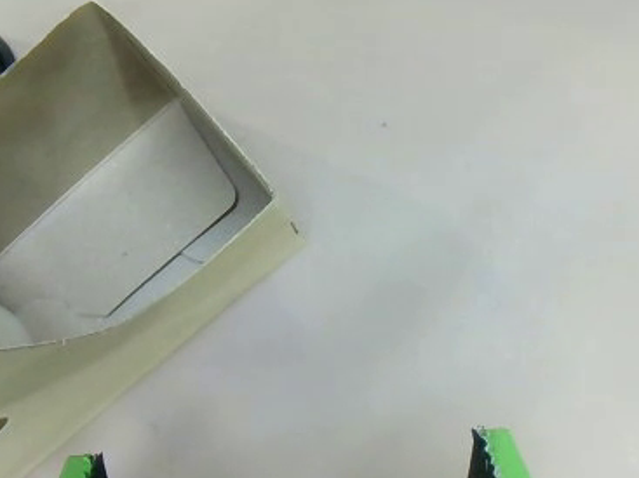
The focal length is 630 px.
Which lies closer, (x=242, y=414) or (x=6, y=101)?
(x=6, y=101)

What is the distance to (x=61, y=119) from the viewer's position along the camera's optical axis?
0.697ft

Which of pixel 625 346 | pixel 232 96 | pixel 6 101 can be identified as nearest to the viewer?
pixel 6 101

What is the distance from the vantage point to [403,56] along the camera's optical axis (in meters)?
0.257

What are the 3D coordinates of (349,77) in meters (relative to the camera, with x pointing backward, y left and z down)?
(-0.257, -0.013, -0.067)

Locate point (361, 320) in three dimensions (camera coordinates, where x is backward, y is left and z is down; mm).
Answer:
(-241, -16, 31)

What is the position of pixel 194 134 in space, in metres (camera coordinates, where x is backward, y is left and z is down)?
(-0.257, 0.052, -0.044)

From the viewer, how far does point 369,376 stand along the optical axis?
0.780 feet

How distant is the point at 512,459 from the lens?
4.76 inches

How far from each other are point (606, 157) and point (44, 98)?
0.716ft

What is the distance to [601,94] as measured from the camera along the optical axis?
25.0cm

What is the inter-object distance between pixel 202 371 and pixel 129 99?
111 millimetres

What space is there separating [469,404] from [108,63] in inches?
7.22

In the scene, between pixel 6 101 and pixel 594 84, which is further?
pixel 594 84

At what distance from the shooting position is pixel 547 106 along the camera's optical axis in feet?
0.822

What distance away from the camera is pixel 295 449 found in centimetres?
23.5

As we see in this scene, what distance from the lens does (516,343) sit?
0.236 metres

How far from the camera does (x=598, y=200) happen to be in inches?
9.57

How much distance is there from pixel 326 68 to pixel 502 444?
0.588 feet

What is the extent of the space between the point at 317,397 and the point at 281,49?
0.474 feet

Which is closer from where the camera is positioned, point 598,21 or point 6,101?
point 6,101

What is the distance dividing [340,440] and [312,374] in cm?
2.8

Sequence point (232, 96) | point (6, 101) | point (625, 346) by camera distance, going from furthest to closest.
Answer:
point (232, 96) > point (625, 346) > point (6, 101)
